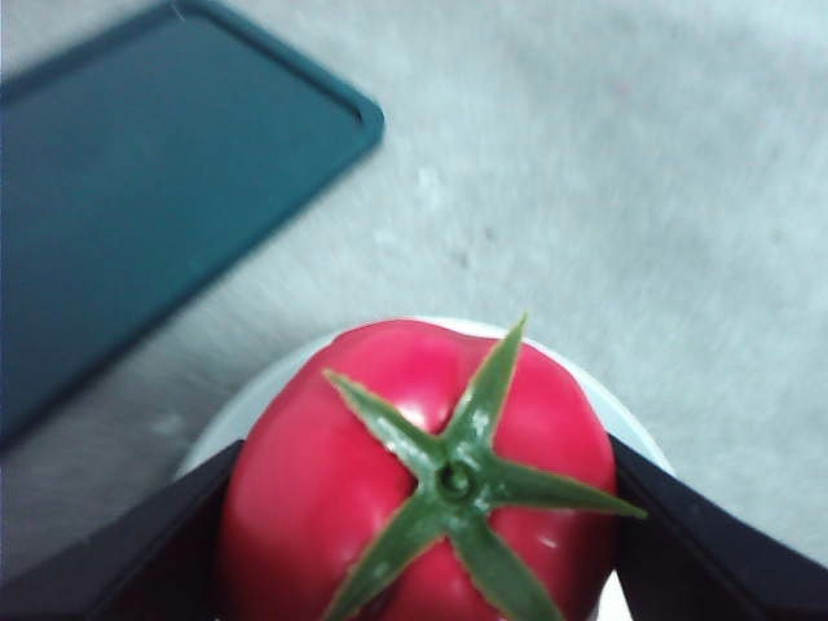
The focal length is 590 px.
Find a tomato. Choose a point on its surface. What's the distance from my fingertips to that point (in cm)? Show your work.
Where the fingertips would meet: pixel (428, 452), depth ≈ 12.3 cm
Tomato: pixel (412, 514), depth ≈ 9.0 cm
Forward = object depth - fingertip depth = 9.0 - 12.3 = -3.3 cm
Right of the fingertips ≈ -0.3 cm
Down from the fingertips ≈ 0.1 cm
Distance = √(forward² + right² + down²) = √((-3.3)² + (-0.3)² + 0.1²) = 3.3 cm
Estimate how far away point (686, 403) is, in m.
0.267
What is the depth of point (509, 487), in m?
0.093
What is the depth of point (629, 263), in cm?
30.5
